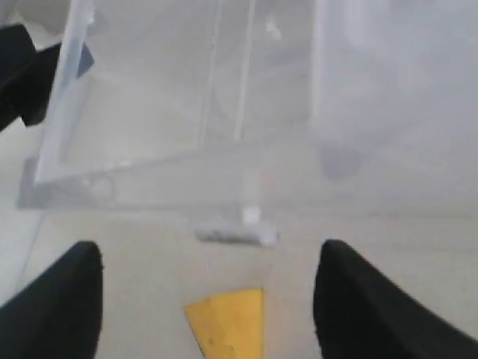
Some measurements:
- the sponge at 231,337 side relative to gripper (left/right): Right.
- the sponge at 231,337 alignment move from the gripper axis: 2cm to the right, then 15cm down.
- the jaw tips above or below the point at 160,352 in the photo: Above.
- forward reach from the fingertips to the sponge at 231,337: 15cm.
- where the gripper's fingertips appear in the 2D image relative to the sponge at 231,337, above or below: Above.
